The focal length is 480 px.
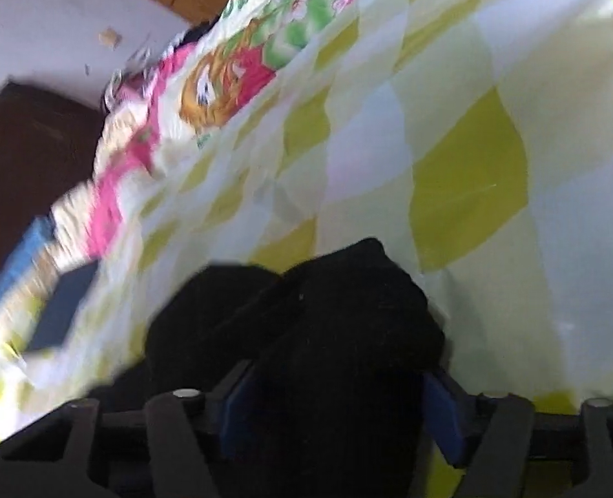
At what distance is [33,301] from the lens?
36.53 inches

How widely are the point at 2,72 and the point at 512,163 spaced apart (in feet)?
6.091

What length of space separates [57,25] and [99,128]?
66.5cm

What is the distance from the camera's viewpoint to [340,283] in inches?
5.82

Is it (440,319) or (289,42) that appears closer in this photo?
(440,319)

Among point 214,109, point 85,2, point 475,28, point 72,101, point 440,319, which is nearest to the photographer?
point 440,319

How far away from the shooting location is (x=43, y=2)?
165.5 cm

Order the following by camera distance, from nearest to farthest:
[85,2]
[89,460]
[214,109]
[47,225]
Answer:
[89,460] → [214,109] → [47,225] → [85,2]

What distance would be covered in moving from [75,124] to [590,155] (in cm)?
161.8

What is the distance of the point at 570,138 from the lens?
0.401 feet

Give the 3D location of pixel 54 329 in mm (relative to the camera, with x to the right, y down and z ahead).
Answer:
(-493, 153, 840)

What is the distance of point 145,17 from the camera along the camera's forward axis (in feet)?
6.563

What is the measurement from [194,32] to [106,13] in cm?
61.1

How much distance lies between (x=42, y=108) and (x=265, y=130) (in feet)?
4.558

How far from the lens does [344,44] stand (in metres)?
0.327

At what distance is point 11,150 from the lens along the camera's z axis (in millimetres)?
1284

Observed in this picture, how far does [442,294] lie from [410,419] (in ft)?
0.150

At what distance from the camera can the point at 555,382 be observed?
0.106 m

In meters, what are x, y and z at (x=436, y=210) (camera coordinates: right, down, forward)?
(0.047, -0.014, 0.169)

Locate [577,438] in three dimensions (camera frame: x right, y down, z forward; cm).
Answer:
(4.9, 3.4, 7.2)

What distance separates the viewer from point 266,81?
504 mm

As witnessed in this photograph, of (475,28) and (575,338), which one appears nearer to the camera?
(575,338)

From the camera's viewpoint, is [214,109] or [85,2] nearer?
[214,109]
